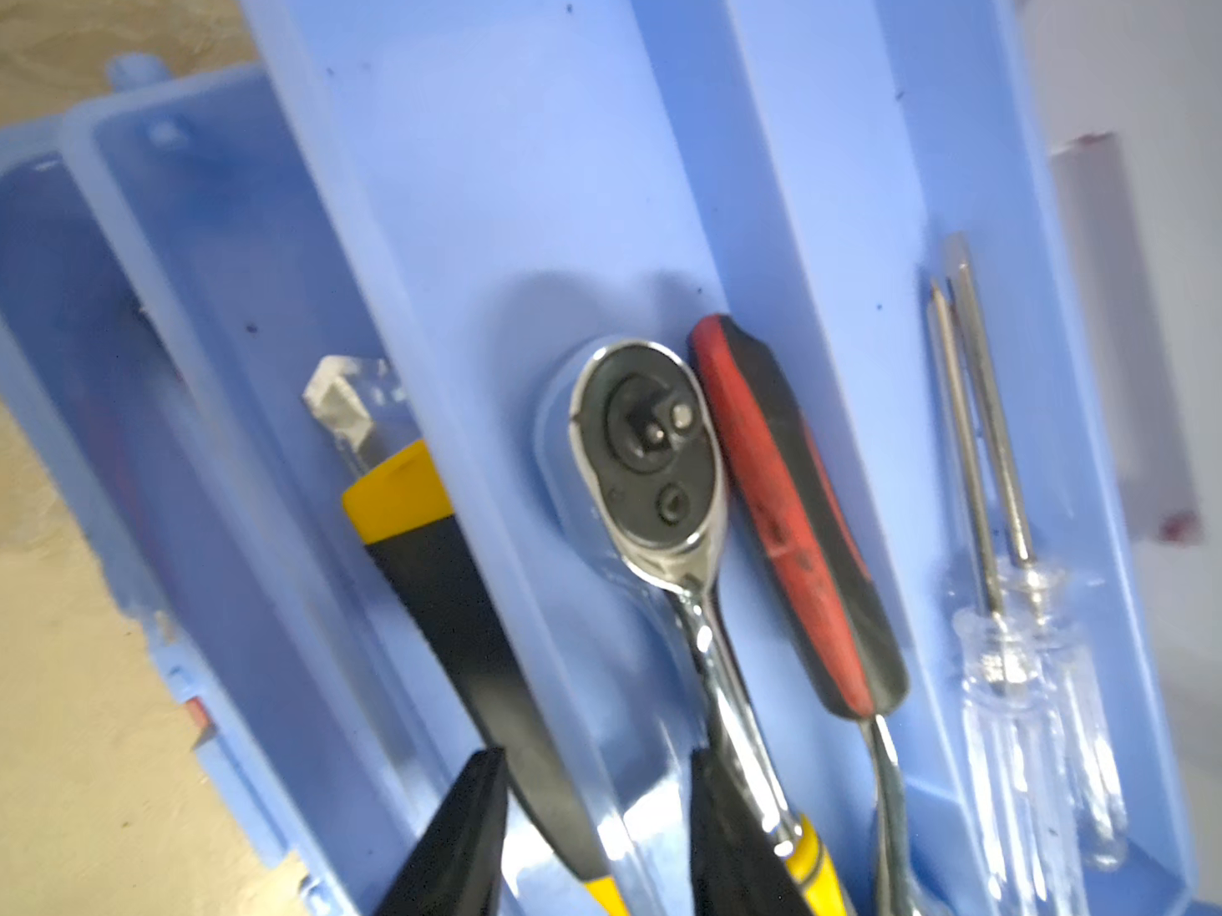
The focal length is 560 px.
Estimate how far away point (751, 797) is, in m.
0.097
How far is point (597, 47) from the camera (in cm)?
9.3
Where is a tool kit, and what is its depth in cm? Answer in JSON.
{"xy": [532, 346], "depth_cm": 8.9}
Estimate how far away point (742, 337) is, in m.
0.096
